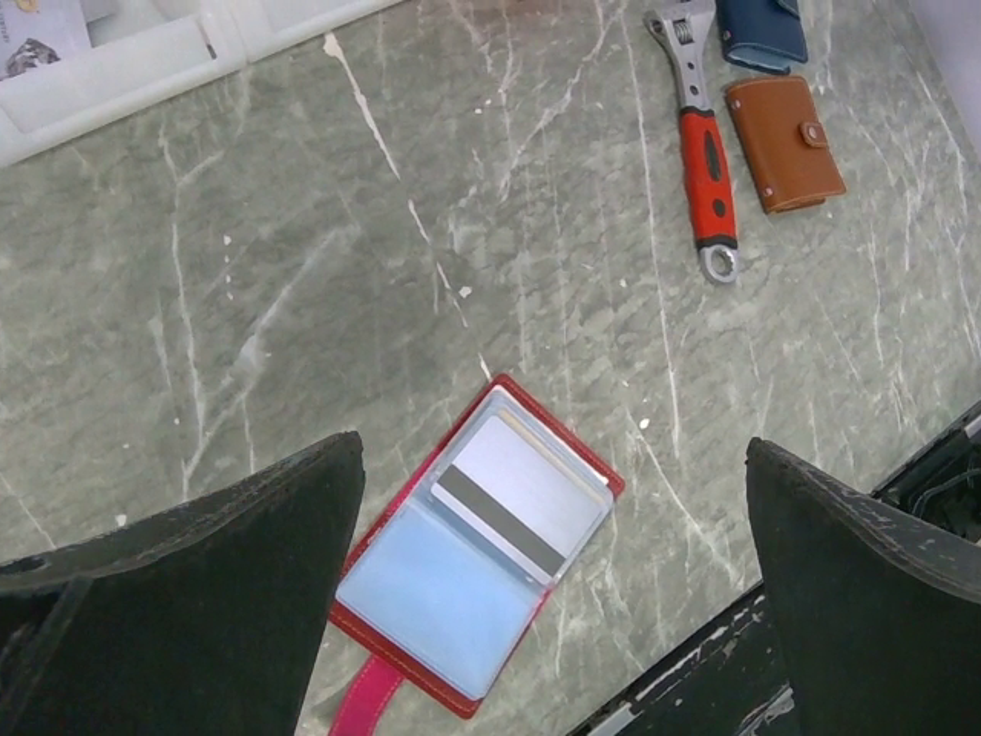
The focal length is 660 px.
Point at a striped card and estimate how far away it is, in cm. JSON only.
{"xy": [521, 494], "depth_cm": 36.7}
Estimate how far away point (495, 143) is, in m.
0.423
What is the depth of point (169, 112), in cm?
33.9
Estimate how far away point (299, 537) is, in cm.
11.6
